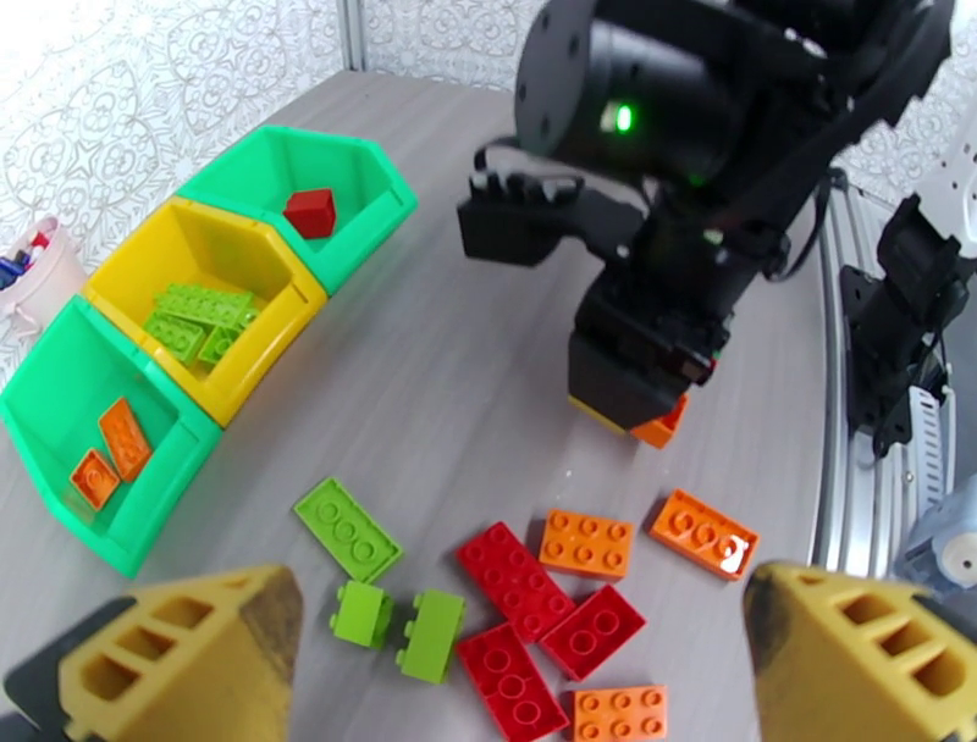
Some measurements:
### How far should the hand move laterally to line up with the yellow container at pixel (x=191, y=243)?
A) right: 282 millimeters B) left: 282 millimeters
B

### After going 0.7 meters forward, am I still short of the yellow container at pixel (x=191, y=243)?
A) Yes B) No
B

